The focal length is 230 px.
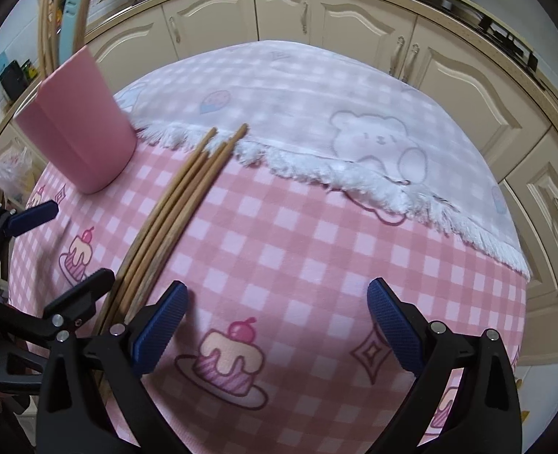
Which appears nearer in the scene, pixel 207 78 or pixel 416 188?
pixel 416 188

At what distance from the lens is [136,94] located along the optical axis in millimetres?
203

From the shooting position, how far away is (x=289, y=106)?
0.169 metres

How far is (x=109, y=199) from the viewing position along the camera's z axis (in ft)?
0.481

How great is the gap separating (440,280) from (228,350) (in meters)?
0.133

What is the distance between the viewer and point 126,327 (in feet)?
0.216

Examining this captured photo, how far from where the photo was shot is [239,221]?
13.4 cm

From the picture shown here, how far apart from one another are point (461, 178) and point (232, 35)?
3.861 ft

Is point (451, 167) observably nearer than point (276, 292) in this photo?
No

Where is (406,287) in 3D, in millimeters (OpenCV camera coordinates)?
(74, 36, 114)

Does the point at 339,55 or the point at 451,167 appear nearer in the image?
the point at 451,167

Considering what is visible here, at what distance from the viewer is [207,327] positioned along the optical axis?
111 millimetres

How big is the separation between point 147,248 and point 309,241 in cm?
10.3

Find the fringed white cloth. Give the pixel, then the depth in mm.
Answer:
(313, 113), 164 mm

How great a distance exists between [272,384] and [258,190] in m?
0.115

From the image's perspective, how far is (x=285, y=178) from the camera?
0.144 m

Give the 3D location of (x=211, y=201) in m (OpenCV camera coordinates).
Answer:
(-0.043, -0.016, 0.140)

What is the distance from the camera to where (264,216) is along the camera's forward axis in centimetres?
13.5
